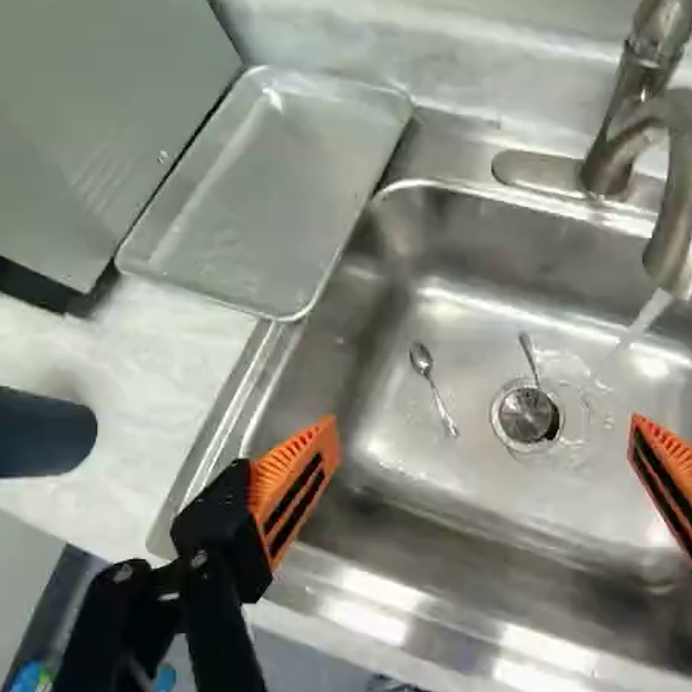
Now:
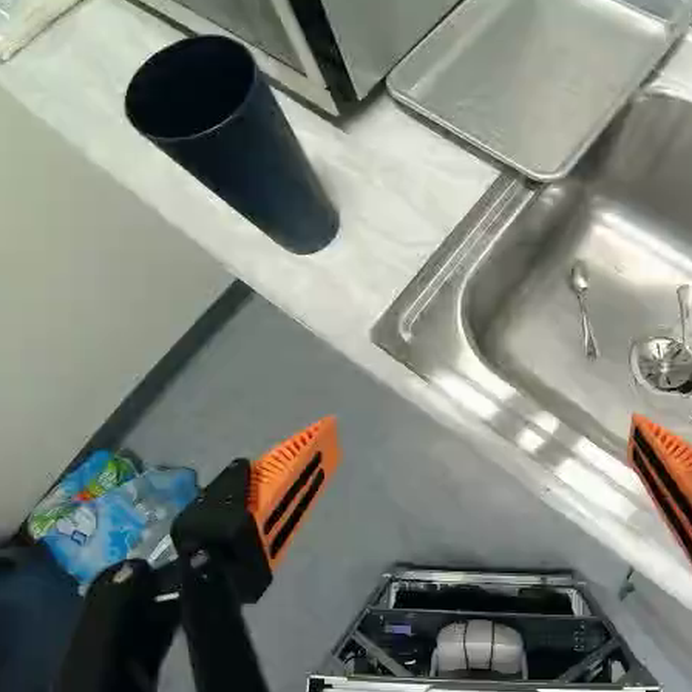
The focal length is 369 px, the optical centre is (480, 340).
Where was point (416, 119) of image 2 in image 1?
[163, 287]
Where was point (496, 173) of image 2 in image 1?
[254, 320]
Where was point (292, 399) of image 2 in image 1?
hidden
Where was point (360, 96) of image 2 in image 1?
[87, 288]
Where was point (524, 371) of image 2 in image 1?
[389, 474]
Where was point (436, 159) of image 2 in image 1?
[190, 323]
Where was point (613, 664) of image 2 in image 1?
out of view
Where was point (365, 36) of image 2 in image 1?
[56, 241]
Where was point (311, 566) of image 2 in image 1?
out of view
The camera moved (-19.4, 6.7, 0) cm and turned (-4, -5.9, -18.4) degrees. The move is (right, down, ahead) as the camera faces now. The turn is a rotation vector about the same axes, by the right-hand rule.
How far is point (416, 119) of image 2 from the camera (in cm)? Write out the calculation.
In image 1: (163, 287)
Lens distortion: small
Corrected for the turn = (163, 287) rotated by (4, 5.9, 18.4) degrees = (252, 179)
Disparity in x = 252 - 416 = -164 px
Pixels from centre = 252 - 480 = -228 px
Depth = (focal length · move right - pixels from centre · move ahead) / disparity = (369 · (-19.4) - (-228) · 0) / (-164) = (-7158.6 - 0) / (-164) = -7158.6 / (-164) = 43.7 cm
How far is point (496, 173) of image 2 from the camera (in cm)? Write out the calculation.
In image 1: (254, 320)
Lens distortion: small
Corrected for the turn = (254, 320) rotated by (4, 5.9, 18.4) degrees = (321, 234)
Disparity in x = 321 - 496 = -175 px
Pixels from centre = 321 - 480 = -159 px
Depth = (focal length · move right - pixels from centre · move ahead) / disparity = (369 · (-19.4) - (-159) · 0) / (-175) = (-7158.6 - 0) / (-175) = -7158.6 / (-175) = 40.9 cm
